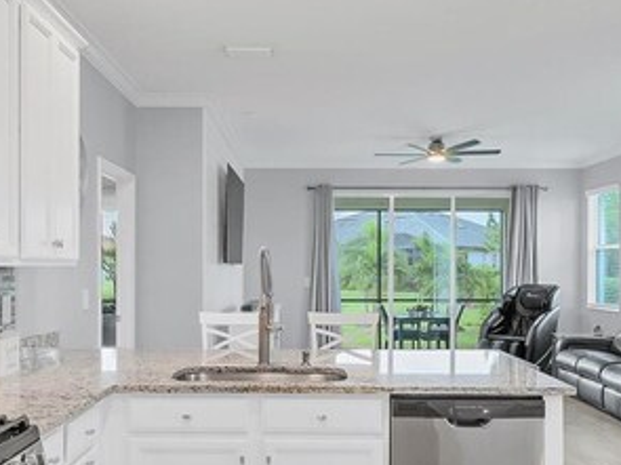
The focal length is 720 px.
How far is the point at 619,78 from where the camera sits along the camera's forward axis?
517 centimetres

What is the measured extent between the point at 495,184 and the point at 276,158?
9.36 ft

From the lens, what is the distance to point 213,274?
238 inches

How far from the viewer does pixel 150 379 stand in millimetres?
2764

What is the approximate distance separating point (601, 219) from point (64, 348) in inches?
280

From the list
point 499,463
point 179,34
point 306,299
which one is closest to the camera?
point 499,463

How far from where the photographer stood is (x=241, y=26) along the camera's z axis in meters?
4.01

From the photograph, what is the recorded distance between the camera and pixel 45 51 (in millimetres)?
2739

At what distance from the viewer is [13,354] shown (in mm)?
2842

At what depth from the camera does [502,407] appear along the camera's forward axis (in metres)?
2.64

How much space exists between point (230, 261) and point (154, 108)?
184cm

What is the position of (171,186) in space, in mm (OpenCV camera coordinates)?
(-1058, -342, 5479)

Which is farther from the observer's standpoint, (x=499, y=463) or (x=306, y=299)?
(x=306, y=299)

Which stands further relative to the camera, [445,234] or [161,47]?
[445,234]

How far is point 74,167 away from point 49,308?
3.03 ft

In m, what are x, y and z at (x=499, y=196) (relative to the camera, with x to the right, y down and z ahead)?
(2.46, -0.45, 9.35)

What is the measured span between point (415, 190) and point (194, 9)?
590cm

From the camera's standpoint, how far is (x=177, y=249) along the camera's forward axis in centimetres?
544

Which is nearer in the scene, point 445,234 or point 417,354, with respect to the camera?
point 417,354

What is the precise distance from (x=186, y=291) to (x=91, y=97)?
65.3 inches

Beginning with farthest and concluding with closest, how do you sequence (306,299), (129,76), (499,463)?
(306,299), (129,76), (499,463)

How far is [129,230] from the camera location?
525 centimetres

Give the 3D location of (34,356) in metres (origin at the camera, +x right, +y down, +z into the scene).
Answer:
(-1.20, 0.54, 3.08)
